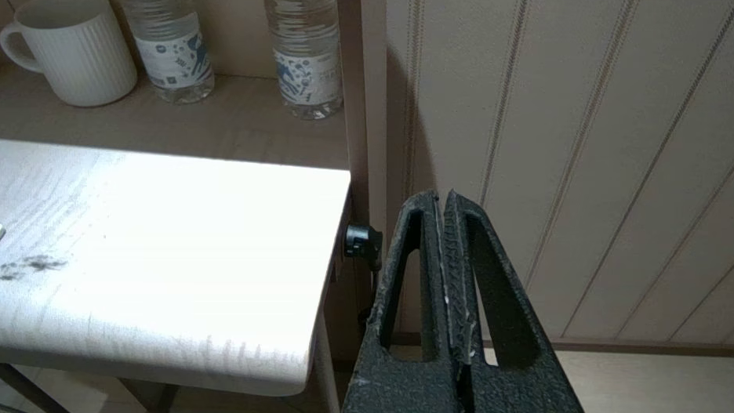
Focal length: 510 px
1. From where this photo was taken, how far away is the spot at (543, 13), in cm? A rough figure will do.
57 centimetres.
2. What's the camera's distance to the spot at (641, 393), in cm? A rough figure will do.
Depth: 103 centimetres.
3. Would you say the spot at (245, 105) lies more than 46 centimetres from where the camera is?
Yes
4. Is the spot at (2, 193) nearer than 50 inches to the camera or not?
Yes
